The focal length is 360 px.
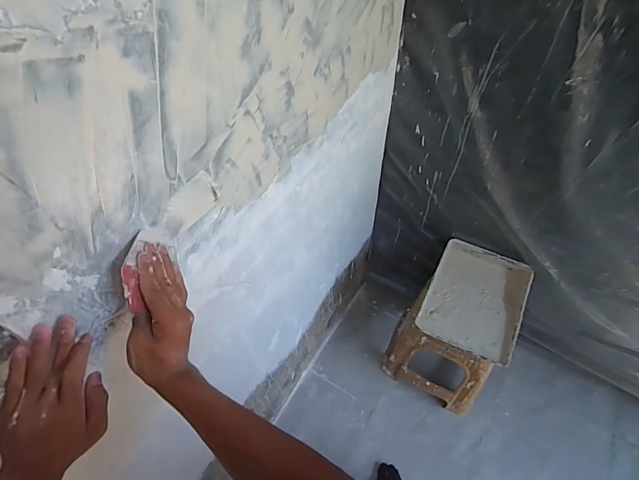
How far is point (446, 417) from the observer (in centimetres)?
130.0

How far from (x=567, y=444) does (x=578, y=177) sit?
0.952 meters

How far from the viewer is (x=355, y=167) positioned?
932 mm

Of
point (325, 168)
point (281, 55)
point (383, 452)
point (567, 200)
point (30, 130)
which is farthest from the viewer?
point (383, 452)

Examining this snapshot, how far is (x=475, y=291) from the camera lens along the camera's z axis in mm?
1116

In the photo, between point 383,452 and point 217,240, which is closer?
point 217,240

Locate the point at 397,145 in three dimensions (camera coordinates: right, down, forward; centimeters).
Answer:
(22.8, -27.4, 104.2)

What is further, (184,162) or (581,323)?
(581,323)

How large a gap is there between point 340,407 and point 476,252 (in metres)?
0.774

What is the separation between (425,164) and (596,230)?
1.515 feet

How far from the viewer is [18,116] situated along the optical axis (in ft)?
0.907

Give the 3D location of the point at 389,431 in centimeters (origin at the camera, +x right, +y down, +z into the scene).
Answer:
(25.9, 70.6, 132.2)

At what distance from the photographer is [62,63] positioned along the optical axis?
0.944 feet

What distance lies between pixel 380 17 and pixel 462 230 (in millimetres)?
690

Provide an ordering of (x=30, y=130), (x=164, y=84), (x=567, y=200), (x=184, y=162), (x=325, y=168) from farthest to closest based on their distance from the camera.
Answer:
(x=567, y=200)
(x=325, y=168)
(x=184, y=162)
(x=164, y=84)
(x=30, y=130)

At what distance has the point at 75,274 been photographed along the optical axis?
1.236ft

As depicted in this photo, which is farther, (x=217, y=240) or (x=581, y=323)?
(x=581, y=323)

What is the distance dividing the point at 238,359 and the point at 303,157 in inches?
18.99

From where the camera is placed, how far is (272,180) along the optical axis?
623mm

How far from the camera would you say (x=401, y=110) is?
3.119 ft

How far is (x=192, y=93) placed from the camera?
1.337 ft

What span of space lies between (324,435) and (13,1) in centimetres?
142.8

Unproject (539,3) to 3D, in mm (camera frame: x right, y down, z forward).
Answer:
(402, -431, 653)
